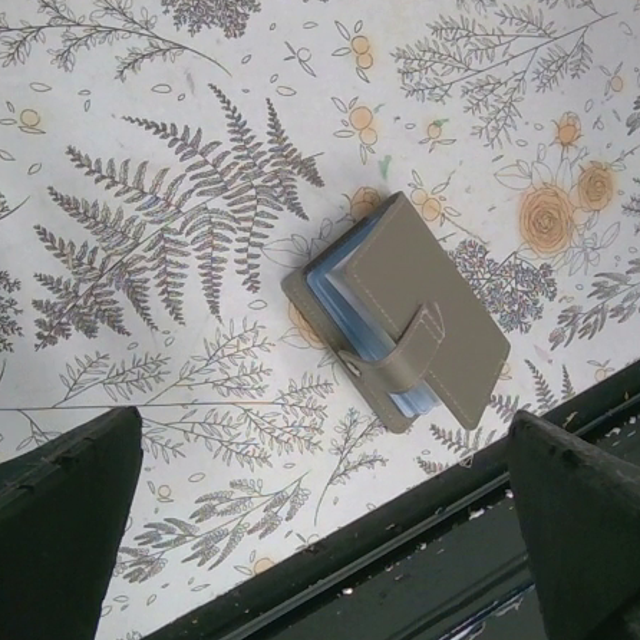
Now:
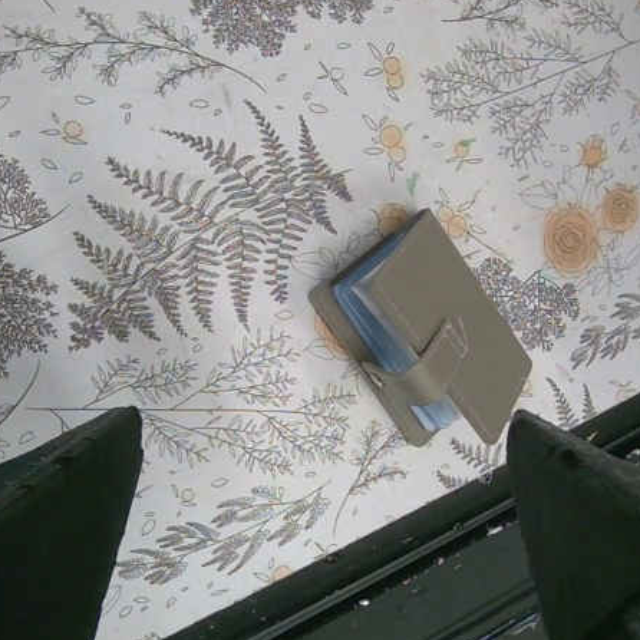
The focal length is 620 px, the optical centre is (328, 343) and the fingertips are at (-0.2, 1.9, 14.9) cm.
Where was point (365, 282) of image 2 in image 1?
[339, 269]
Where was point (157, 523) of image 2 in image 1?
[134, 520]
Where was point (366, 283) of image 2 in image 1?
[340, 270]
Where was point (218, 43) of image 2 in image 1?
[179, 25]
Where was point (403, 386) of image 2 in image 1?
[381, 374]
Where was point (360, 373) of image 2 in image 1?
[337, 362]
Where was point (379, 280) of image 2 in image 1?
[353, 267]
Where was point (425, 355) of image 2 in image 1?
[402, 341]
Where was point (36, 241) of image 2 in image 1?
out of view
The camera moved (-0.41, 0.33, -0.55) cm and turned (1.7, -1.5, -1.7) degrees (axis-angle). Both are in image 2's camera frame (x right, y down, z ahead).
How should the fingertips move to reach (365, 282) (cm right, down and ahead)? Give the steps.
Same point in image 1: (339, 269)
Lens distortion: small
With the camera's turn undone = (339, 269) rotated by (-1.7, 1.5, 1.7) degrees = (357, 288)
Parallax in x = 357 − 365 = -8 px, too small to triangulate
Depth ≈ 29.2 cm
Right of the camera = (x − centre x) × depth ÷ focal length = (365 − 328) × 29.2 ÷ 620 = 1.7 cm
Down from the camera = (y − centre y) × depth ÷ focal length = (282 − 343) × 29.2 ÷ 620 = -2.9 cm
Offset = (right, down, depth) − fingertips = (1.7, -2.9, 29.2) − (-0.2, 1.9, 14.9) = (1.9, -4.8, 14.3) cm
Between the fingers? no
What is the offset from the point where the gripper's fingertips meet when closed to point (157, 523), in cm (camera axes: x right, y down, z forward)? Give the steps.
Same point in image 1: (134, 520)
Lens distortion: small
With the camera's turn undone = (134, 520) rotated by (-1.7, 1.5, 1.7) degrees = (145, 533)
Parallax in x = 145 − 157 = -12 px
Pixels from centre = 145 − 328 = -183 px
Depth = (focal length × move right − pixels from centre × move ahead) ÷ parallax = (620 × (-0.41) − (-183) × (-0.55)) ÷ (-12) = (-254.2 − 100.65) ÷ (-12) = -354.85 ÷ (-12) = 29.6 cm
Right of the camera = (x − centre x) × depth ÷ focal length = (157 − 328) × 29.6 ÷ 620 = -8.2 cm
Down from the camera = (y − centre y) × depth ÷ focal length = (523 − 343) × 29.6 ÷ 620 = 8.6 cm
Offset = (right, down, depth) − fingertips = (-8.2, 8.6, 29.6) − (-0.2, 1.9, 14.9) = (-8.0, 6.7, 14.7) cm
Between the fingers? no
